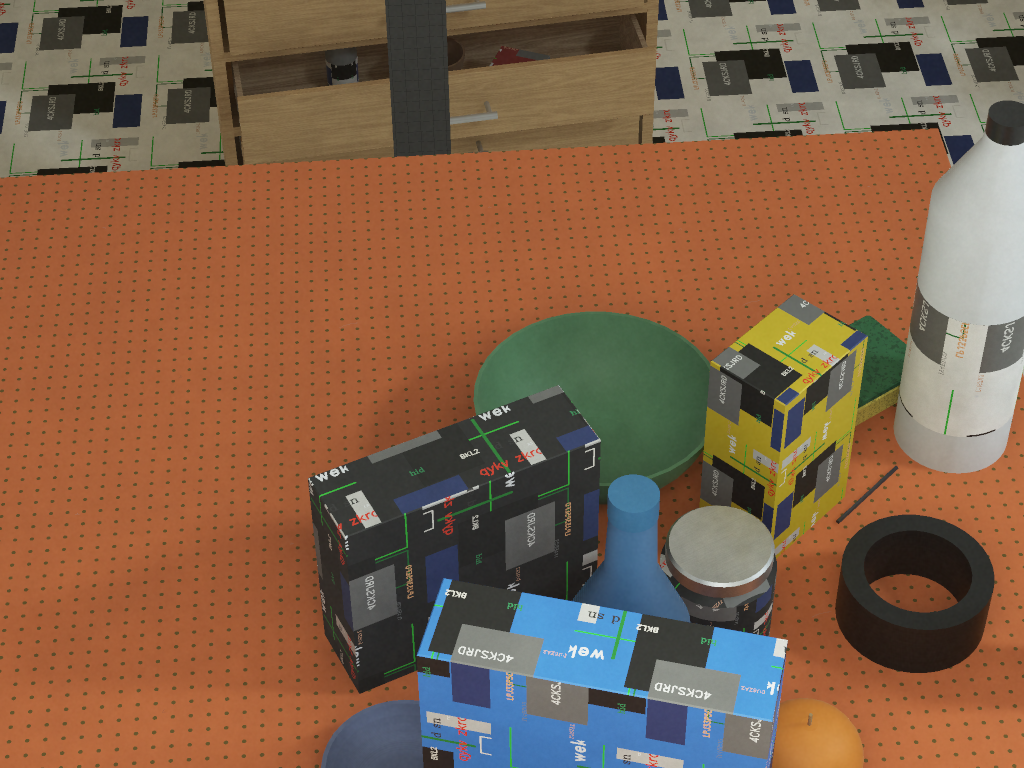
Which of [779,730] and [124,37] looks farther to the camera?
[124,37]

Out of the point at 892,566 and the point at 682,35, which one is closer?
the point at 892,566

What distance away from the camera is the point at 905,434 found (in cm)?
167.4

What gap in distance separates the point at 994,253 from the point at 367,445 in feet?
1.652

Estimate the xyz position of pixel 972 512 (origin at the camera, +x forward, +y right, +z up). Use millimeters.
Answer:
(1639, 347, -97)

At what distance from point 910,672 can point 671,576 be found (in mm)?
191

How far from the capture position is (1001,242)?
150.5 cm

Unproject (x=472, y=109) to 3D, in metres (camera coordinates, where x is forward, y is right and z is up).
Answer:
(3.155, -0.057, 0.398)

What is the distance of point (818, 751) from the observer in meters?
1.402

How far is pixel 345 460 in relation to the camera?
5.523 feet

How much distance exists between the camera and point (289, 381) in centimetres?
174.7

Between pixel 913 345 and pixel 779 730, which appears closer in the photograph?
pixel 779 730

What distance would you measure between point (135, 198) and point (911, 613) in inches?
31.44

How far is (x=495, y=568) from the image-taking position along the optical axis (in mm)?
1503

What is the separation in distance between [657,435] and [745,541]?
0.219 meters

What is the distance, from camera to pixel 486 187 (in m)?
1.919

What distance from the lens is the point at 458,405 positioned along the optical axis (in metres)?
1.725

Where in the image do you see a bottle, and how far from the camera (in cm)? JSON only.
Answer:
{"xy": [968, 307], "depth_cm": 155.1}
